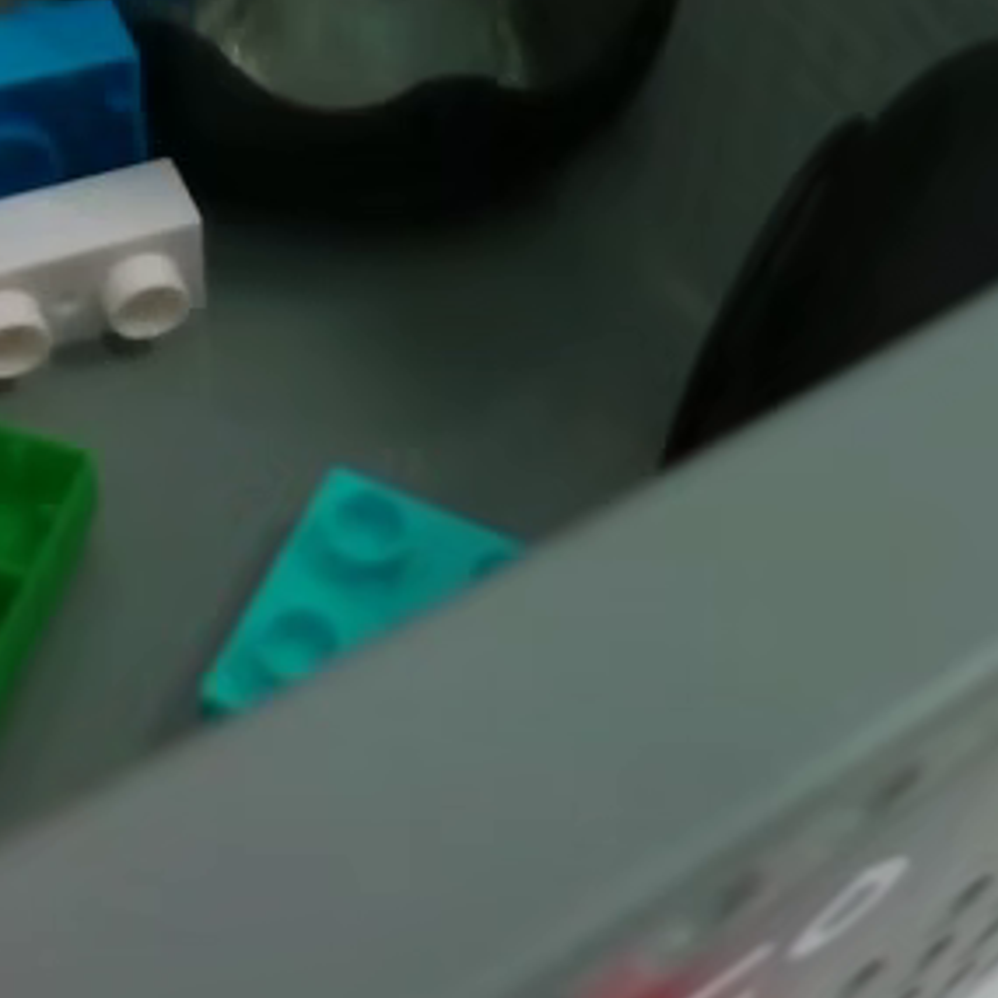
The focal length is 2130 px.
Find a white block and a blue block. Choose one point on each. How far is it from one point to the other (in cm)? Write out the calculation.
White block: pixel (29, 274), depth ≈ 23.1 cm
Blue block: pixel (22, 99), depth ≈ 22.6 cm
Gap across the image ≈ 1.8 cm
Depth gap = 23.1 − 22.6 = 0.5 cm
Distance = √(gap across the image² + depth gap²) = √(1.8² + 0.5²) = 1.9 cm
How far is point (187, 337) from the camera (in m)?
0.248
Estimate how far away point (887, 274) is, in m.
0.180
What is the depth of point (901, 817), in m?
0.106
